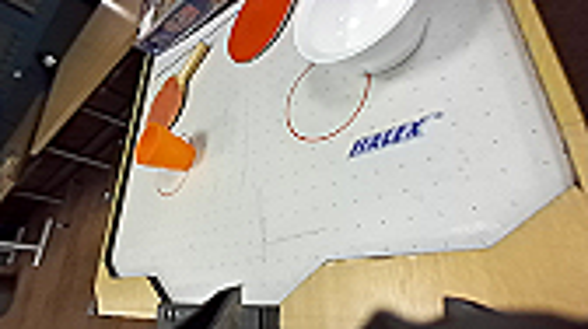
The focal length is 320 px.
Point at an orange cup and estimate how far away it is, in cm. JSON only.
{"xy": [162, 152], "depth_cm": 51.2}
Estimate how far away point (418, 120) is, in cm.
28.8
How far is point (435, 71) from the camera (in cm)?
29.2
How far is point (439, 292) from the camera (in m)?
0.232
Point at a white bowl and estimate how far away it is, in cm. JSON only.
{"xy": [362, 33], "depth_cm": 35.8}
